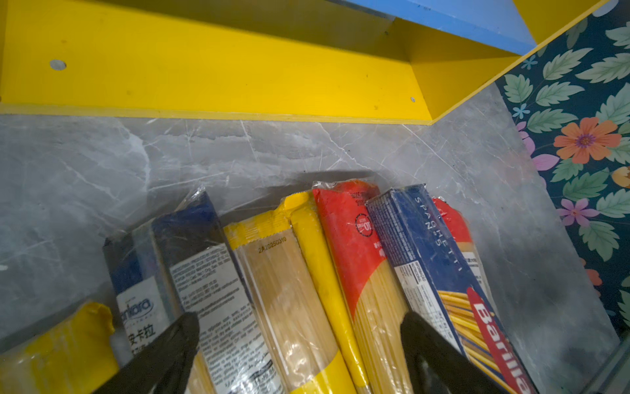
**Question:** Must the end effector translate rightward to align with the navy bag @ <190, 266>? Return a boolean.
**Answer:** false

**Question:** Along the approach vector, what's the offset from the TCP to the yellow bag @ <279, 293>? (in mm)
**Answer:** 67mm

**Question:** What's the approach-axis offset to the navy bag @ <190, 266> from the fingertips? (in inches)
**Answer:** 2.1in

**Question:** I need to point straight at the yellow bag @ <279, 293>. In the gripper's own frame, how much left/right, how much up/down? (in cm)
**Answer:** left by 1.7cm; down by 5.7cm

